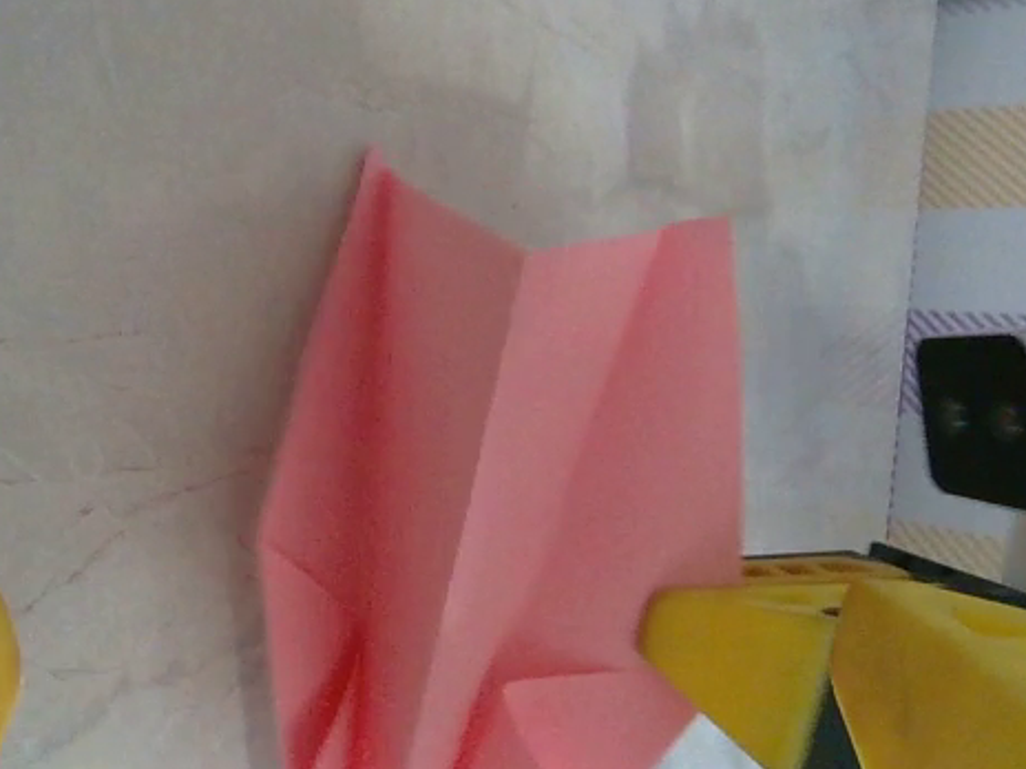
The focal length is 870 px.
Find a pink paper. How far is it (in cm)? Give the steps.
Location: (434, 637)
Edge pixels: (274, 480), (737, 568)
Size in pixels = √((737 − 274)² + (568 − 480)²) = 471 px
Real size ≈ 10.6 cm
Distance = focal length × real size / size in pixels = 870 × 10.6 / 471 = 19.6 cm
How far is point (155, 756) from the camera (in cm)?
17.1
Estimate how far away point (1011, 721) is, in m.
0.07
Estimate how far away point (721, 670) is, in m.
0.18
